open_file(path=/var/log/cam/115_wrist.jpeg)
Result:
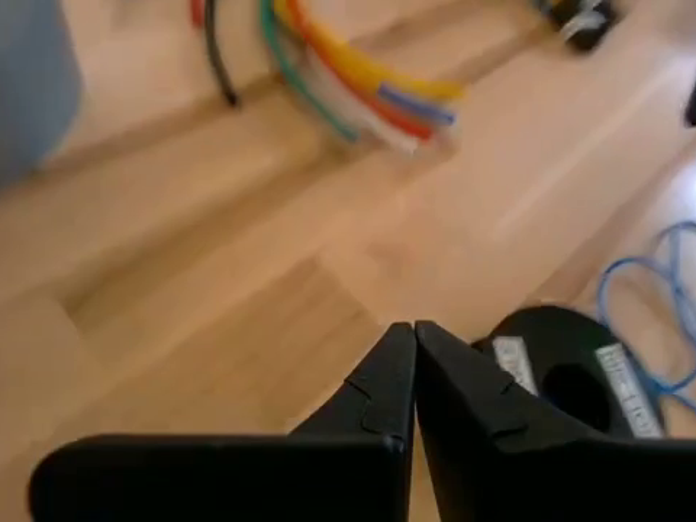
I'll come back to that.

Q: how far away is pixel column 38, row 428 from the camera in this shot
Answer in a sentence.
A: The z-distance from the camera to pixel column 38, row 428 is 13 centimetres.
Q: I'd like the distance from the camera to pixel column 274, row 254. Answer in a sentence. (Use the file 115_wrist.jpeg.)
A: The distance from the camera to pixel column 274, row 254 comes out to 18 centimetres.
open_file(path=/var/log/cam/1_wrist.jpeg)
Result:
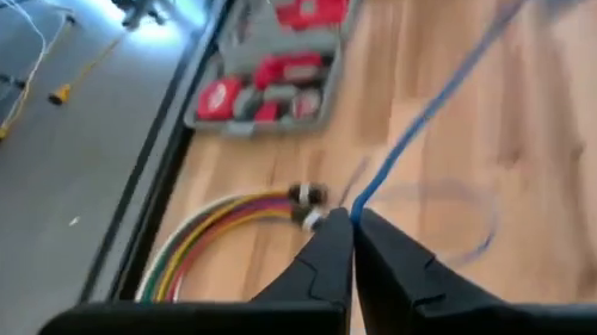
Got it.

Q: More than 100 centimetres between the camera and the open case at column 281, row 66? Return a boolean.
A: false
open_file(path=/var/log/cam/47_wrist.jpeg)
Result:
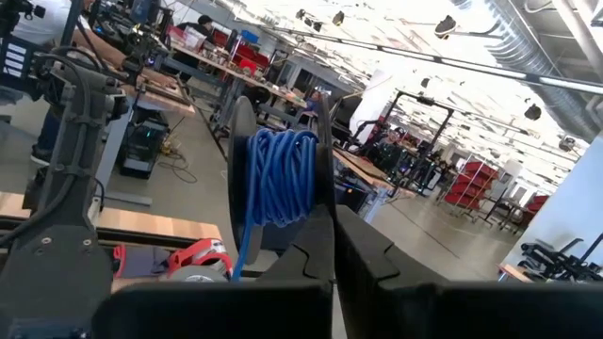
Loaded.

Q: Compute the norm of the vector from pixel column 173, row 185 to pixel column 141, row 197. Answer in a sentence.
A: The Euclidean distance from pixel column 173, row 185 to pixel column 141, row 197 measures 45 centimetres.
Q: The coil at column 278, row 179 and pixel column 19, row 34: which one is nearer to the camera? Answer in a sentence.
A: From the camera's viewpoint, the closer of the coil at column 278, row 179 and pixel column 19, row 34 is the coil at column 278, row 179.
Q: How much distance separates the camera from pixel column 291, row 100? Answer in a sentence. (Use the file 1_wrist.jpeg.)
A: By my estimate, pixel column 291, row 100 is 46 centimetres from the camera.
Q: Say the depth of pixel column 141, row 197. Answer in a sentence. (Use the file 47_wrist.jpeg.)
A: In camera coordinates, pixel column 141, row 197 has a depth of 236 centimetres.
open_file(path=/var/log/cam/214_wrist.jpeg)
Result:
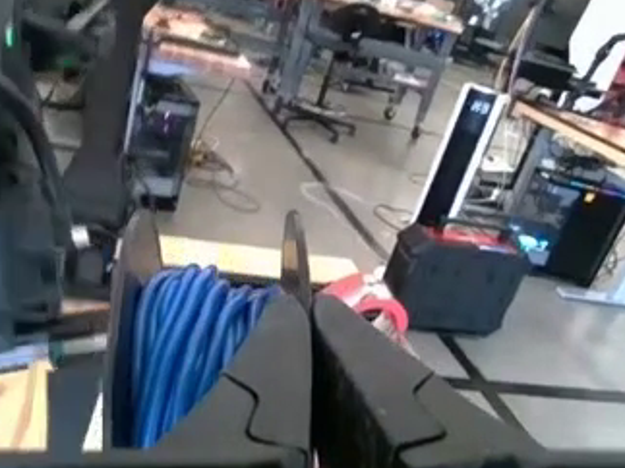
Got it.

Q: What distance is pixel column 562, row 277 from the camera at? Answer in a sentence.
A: The scene depth at pixel column 562, row 277 is 347 centimetres.
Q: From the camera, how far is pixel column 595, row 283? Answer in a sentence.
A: From the viewpoint of this photo, pixel column 595, row 283 is 349 centimetres away.
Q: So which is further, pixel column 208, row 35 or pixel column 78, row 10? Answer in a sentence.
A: Of pixel column 208, row 35 and pixel column 78, row 10, the one sitting further away is pixel column 208, row 35.
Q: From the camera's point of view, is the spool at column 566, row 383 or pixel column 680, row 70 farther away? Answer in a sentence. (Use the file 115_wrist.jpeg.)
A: Of the two, pixel column 680, row 70 and the spool at column 566, row 383, the farther is pixel column 680, row 70.
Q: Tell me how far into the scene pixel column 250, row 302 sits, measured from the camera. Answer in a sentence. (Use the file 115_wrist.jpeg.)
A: The distance between the lens and pixel column 250, row 302 is 16 centimetres.
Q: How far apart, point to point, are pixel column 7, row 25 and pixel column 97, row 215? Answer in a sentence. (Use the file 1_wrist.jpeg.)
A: The estimated distance from pixel column 97, row 215 to pixel column 7, row 25 is 273 centimetres.
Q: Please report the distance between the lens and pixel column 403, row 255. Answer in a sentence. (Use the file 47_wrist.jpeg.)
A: The z-distance from the camera to pixel column 403, row 255 is 7 centimetres.
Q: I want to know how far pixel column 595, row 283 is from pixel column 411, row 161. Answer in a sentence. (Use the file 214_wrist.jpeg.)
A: The distance separating pixel column 595, row 283 and pixel column 411, row 161 is roughly 165 centimetres.
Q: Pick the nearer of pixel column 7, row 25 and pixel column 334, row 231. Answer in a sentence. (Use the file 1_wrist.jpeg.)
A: Between pixel column 7, row 25 and pixel column 334, row 231, the one closer to the camera is pixel column 334, row 231.
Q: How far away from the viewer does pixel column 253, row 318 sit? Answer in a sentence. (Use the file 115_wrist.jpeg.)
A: The estimated depth of pixel column 253, row 318 from the camera is 16 centimetres.
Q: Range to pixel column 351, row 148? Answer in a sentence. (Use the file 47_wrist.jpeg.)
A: Pixel column 351, row 148 has a depth from the camera of 400 centimetres.
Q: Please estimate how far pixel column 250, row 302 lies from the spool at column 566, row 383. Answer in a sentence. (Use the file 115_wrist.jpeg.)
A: As the crow flies, pixel column 250, row 302 to the spool at column 566, row 383 is 12 centimetres.
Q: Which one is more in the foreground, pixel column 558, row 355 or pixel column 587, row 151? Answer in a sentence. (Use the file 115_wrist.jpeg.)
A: Of the two, pixel column 558, row 355 and pixel column 587, row 151, the one nearest the camera is pixel column 558, row 355.
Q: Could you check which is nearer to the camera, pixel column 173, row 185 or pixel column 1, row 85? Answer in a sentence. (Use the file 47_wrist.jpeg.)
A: Between pixel column 1, row 85 and pixel column 173, row 185, the nearer to the camera turns out to be pixel column 1, row 85.
